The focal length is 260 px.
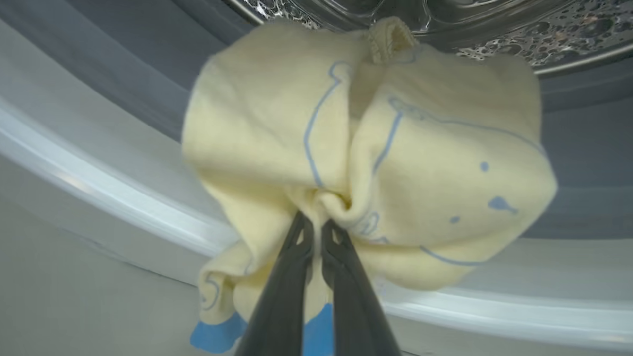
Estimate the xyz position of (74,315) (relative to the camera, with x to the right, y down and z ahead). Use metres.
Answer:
(-0.322, 0.184, 0.331)

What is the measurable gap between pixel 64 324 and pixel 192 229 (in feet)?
1.080

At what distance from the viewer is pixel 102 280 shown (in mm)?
358

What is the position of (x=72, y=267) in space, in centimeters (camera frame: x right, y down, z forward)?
(-34.8, 12.8, 35.9)

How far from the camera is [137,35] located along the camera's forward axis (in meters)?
0.100

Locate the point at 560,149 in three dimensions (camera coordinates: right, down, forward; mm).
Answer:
(84, -10, 87)

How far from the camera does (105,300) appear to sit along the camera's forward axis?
0.347 m

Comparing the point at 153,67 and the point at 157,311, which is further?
the point at 157,311

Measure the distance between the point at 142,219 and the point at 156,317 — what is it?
263 millimetres

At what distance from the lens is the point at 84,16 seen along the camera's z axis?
0.087 meters

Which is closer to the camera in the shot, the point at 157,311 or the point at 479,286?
the point at 479,286

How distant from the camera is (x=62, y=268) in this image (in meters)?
0.356

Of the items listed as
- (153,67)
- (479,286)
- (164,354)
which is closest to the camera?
(153,67)

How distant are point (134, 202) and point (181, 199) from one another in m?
0.028

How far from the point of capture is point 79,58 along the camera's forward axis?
0.090 meters

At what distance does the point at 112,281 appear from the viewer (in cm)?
35.9

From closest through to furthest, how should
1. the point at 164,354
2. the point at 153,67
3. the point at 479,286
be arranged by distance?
the point at 153,67 → the point at 479,286 → the point at 164,354

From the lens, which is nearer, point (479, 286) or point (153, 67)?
point (153, 67)

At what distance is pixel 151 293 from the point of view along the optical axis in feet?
1.178

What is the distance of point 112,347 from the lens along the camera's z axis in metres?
0.322

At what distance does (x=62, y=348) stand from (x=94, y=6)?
0.432 metres

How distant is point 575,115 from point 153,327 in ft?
1.495

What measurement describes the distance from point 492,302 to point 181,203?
202 mm
